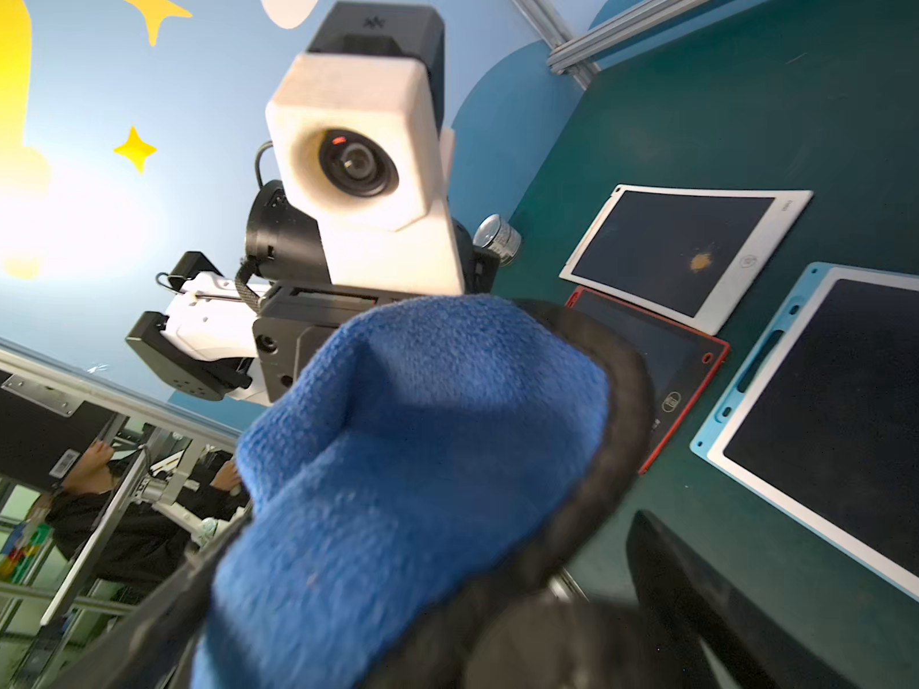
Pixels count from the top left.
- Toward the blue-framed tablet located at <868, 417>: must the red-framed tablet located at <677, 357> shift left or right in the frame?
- right
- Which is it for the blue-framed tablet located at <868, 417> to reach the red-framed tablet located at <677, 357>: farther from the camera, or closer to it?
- farther
